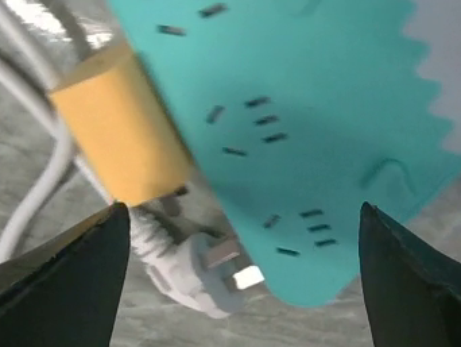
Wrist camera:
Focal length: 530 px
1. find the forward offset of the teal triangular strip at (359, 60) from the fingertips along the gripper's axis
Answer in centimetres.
3.0 cm or so.
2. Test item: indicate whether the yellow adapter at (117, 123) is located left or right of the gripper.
Should be left.
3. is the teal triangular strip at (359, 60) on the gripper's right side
yes
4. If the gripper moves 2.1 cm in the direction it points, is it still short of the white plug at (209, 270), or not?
no
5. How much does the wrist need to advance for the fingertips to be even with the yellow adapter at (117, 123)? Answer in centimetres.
2.2 cm or so.
